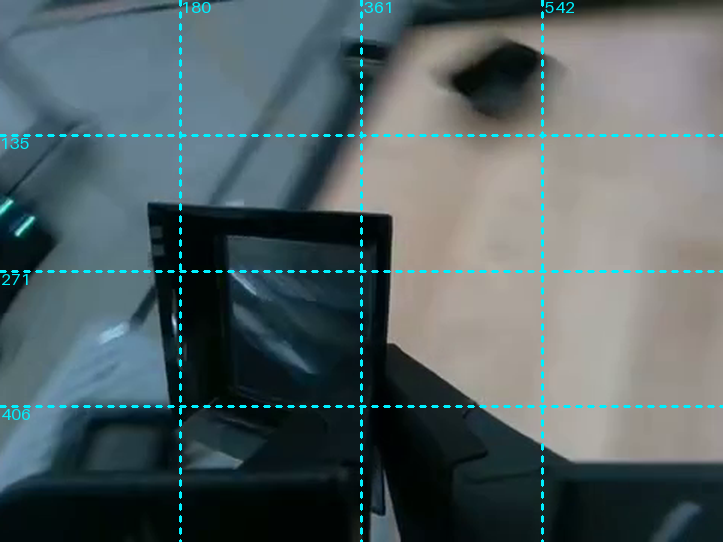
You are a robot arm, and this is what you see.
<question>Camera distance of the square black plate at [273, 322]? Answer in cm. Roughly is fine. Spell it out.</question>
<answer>Twelve centimetres</answer>
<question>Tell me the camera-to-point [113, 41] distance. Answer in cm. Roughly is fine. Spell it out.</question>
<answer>Three hundred twenty centimetres</answer>
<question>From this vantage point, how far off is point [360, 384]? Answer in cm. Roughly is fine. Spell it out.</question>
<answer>Eight centimetres</answer>
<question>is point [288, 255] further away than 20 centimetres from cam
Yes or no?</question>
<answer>No</answer>
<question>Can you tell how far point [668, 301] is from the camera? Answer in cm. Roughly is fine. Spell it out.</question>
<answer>Thirty-six centimetres</answer>
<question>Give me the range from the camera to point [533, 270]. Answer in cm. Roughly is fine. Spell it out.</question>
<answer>Forty centimetres</answer>
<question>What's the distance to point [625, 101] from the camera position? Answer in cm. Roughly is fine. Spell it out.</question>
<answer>Forty-seven centimetres</answer>
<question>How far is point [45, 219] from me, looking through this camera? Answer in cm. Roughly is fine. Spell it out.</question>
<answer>Two hundred twenty-eight centimetres</answer>
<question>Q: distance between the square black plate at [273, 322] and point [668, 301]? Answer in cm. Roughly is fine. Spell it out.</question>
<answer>Thirty-three centimetres</answer>
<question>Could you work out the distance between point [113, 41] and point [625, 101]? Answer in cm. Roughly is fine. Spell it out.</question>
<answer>Three hundred sixty-four centimetres</answer>
